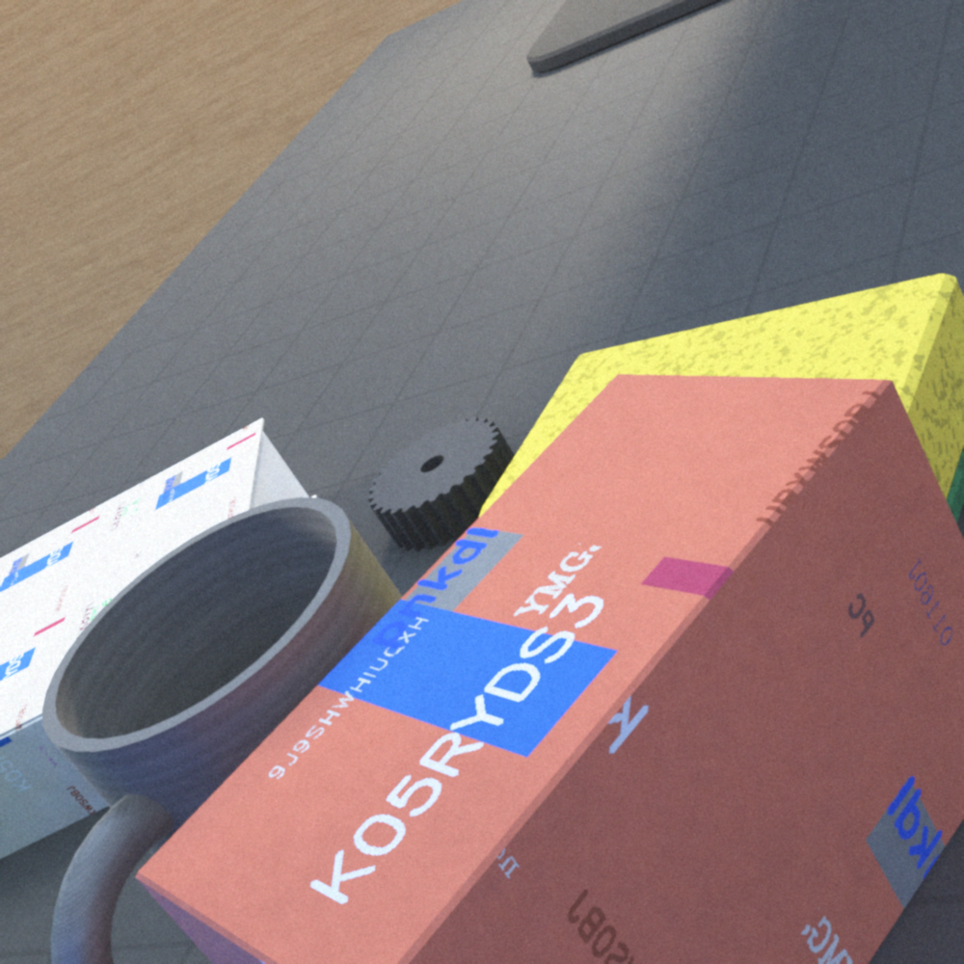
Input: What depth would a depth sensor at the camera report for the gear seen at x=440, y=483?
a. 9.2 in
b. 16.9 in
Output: b
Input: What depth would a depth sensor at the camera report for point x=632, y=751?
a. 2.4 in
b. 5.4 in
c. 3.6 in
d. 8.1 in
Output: d
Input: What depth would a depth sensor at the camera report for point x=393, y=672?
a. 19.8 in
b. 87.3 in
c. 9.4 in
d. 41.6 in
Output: c
